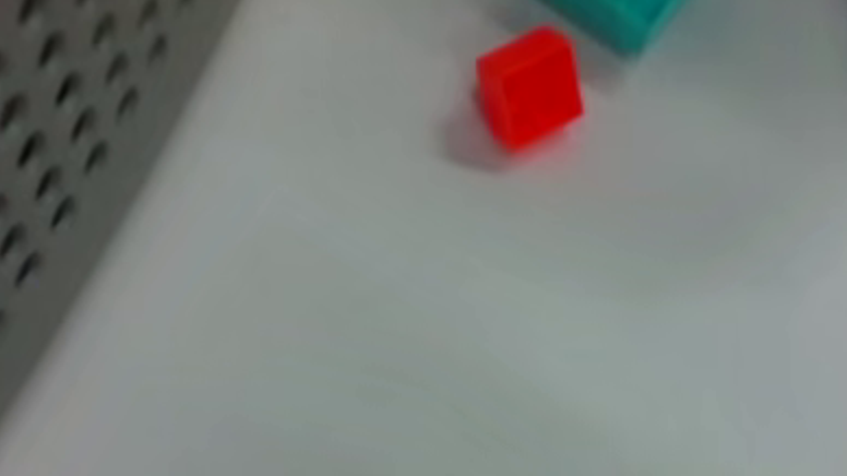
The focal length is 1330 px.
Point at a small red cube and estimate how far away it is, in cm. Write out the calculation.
Location: (527, 79)
Edges: (484, 109), (576, 66)
Size in the image = √((576 - 484)² + (109 - 66)²) = 102 px
Real size ≈ 1.8 cm
Distance = focal length × real size / size in the image = 1330 × 1.8 / 102 = 23.5 cm
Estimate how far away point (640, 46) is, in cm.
25.1
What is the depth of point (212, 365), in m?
0.238
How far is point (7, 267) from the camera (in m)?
0.193
